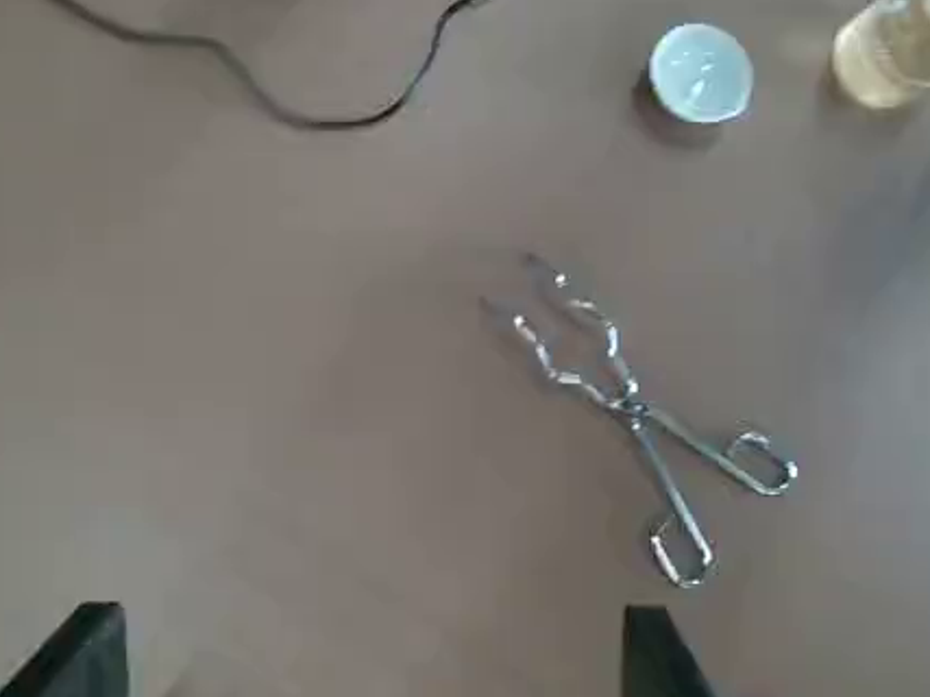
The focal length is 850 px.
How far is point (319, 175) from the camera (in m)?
0.526
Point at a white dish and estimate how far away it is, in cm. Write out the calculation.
Pixel: (700, 68)
Opposite edges: (701, 25), (701, 123)
Size in pixels = 123 - 25 = 98 px
Physical size ≈ 6.6 cm
Distance = focal length × physical size / size in pixels = 850 × 6.6 / 98 = 57.2 cm
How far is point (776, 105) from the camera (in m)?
0.573
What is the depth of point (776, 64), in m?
0.576
